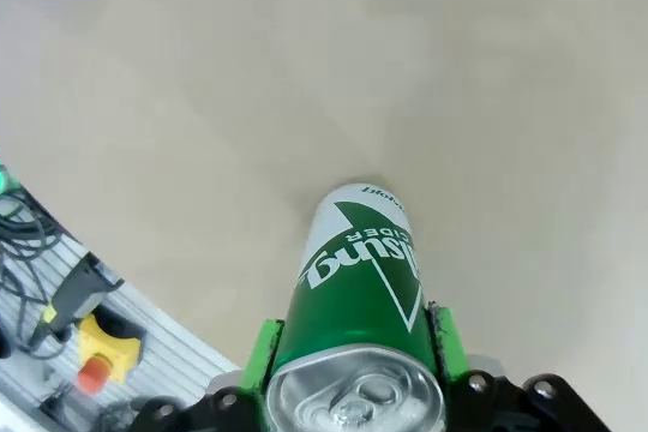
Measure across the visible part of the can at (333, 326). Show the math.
Physical span ≈ 4.4 cm
Endpoints: (281, 336), (424, 309)
Span in pixels = √((424 − 281)² + (336 − 309)²) = 146 px
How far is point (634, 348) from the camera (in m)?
0.283
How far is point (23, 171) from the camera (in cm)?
25.5
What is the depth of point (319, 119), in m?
0.225
